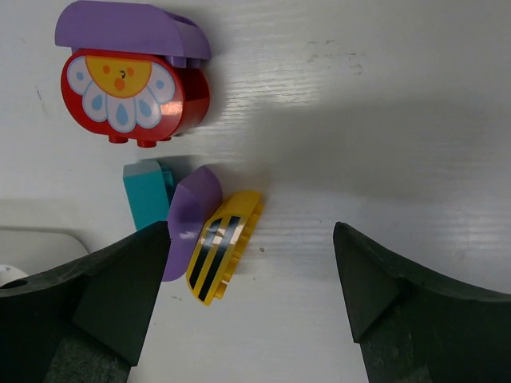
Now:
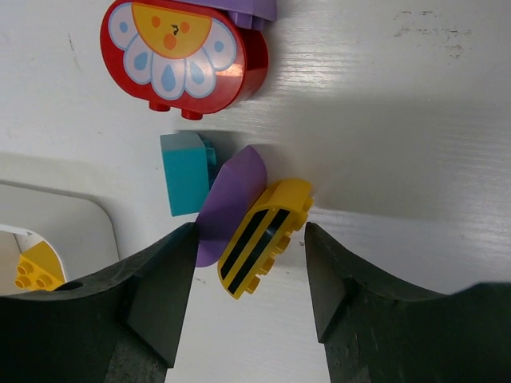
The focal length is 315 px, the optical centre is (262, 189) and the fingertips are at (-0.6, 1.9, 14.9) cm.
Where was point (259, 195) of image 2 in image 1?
[215, 208]
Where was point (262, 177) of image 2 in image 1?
[217, 192]
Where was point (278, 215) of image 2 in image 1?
[231, 222]
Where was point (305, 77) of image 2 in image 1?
[242, 102]
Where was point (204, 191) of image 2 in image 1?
[164, 210]
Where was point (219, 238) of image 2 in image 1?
[184, 251]
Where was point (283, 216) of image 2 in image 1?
[236, 222]
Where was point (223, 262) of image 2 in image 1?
[191, 272]
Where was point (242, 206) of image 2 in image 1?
[199, 218]
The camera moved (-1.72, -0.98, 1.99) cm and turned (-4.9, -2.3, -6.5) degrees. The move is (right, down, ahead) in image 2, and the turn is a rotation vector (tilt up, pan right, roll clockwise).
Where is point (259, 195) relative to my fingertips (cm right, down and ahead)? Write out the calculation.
Match in image 1: (215, 208)
Lens distortion: small
Without the rotation = (215, 208) rotated by (4.9, 2.3, 6.5) degrees = (228, 176)
Disparity in x = 228 - 259 = -31 px
Pixels from centre = 228 - 262 = -34 px
Depth = (focal length * move right - pixels from centre * move ahead) / disparity = (315 * (-1.72) - (-34) * 1.99) / (-31) = (-541.8 - (-67.66)) / (-31) = -474.14 / (-31) = 15.3 cm
Right of the camera = (x - centre x) * depth / focal length = (259 - 262) * 15.3 / 315 = -0.1 cm
Down from the camera = (y - centre y) * depth / focal length = (195 - 189) * 15.3 / 315 = 0.3 cm
From the fingertips = (right, down, depth) - fingertips = (-0.1, 0.3, 15.3) - (-0.6, 1.9, 14.9) = (0.5, -1.6, 0.4) cm
Between the fingers? maybe
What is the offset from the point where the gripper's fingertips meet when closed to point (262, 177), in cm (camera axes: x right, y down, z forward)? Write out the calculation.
Match in image 1: (217, 192)
Lens distortion: small
Without the rotation = (217, 192) rotated by (4.9, 2.3, 6.5) degrees = (231, 161)
Disparity in x = 231 - 262 = -31 px
Pixels from centre = 231 - 262 = -31 px
Depth = (focal length * move right - pixels from centre * move ahead) / disparity = (315 * (-1.72) - (-31) * 1.99) / (-31) = (-541.8 - (-61.69)) / (-31) = -480.11 / (-31) = 15.5 cm
Right of the camera = (x - centre x) * depth / focal length = (262 - 262) * 15.5 / 315 = 0.0 cm
Down from the camera = (y - centre y) * depth / focal length = (177 - 189) * 15.5 / 315 = -0.6 cm
From the fingertips = (right, down, depth) - fingertips = (0.0, -0.6, 15.5) - (-0.6, 1.9, 14.9) = (0.6, -2.5, 0.6) cm
Between the fingers? no
